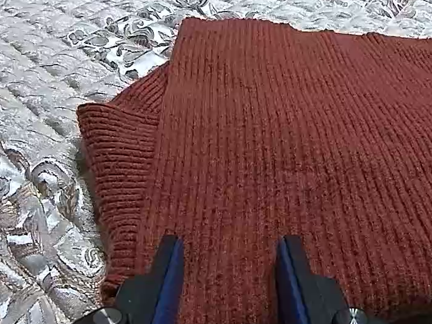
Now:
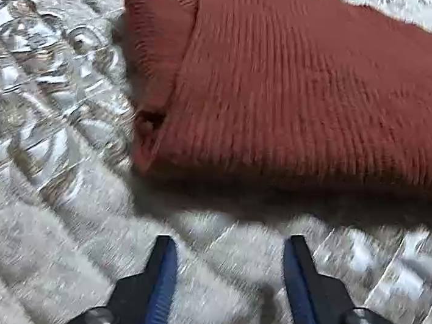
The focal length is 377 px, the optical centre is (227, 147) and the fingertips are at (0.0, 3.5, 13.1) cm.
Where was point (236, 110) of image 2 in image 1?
[209, 269]
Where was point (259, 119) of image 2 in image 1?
[236, 278]
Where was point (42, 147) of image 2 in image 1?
out of view
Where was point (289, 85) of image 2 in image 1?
[275, 209]
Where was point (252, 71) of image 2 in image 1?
[227, 201]
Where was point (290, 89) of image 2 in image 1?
[276, 216]
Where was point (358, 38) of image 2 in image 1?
[360, 94]
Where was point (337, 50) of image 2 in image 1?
[335, 128]
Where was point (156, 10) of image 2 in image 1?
[111, 133]
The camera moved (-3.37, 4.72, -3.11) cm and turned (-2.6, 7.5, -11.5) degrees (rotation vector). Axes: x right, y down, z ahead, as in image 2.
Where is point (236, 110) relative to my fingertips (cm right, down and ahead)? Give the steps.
Same point in image 1: (209, 269)
Lens distortion: small
With the camera's turn undone = (209, 269) rotated by (2.6, -7.5, 11.5) degrees = (137, 242)
Disparity in y = 242 − 110 = 132 px
Pixels from centre = 242 − 147 = 95 px
Depth = (focal length × move down − pixels from centre × move ahead) ÷ disparity = (377 × 4.72 − 95 × (-3.11)) ÷ 132 = (1779.44 − (-295.45)) ÷ 132 = 2074.89 ÷ 132 = 15.7 cm
Right of the camera = (x − centre x) × depth ÷ focal length = (236 − 227) × 15.7 ÷ 377 = 0.4 cm
Down from the camera = (y − centre y) × depth ÷ focal length = (110 − 147) × 15.7 ÷ 377 = -1.5 cm
Offset = (right, down, depth) − fingertips = (0.4, -1.5, 15.7) − (0.0, 3.5, 13.1) = (0.4, -5.0, 2.6) cm
Between the fingers? no
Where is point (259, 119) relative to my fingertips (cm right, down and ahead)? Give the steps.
Same point in image 1: (236, 278)
Lens distortion: small
With the camera's turn undone = (236, 278) rotated by (2.6, -7.5, 11.5) degrees = (162, 255)
Disparity in y = 255 − 119 = 136 px
Pixels from centre = 255 − 147 = 108 px
Depth = (focal length × move down − pixels from centre × move ahead) ÷ disparity = (377 × 4.72 − 108 × (-3.11)) ÷ 136 = (1779.44 − (-335.88)) ÷ 136 = 2115.32 ÷ 136 = 15.6 cm
Right of the camera = (x − centre x) × depth ÷ focal length = (259 − 227) × 15.6 ÷ 377 = 1.3 cm
Down from the camera = (y − centre y) × depth ÷ focal length = (119 − 147) × 15.6 ÷ 377 = -1.2 cm
Offset = (right, down, depth) − fingertips = (1.3, -1.2, 15.6) − (0.0, 3.5, 13.1) = (1.3, -4.7, 2.5) cm
Between the fingers? no
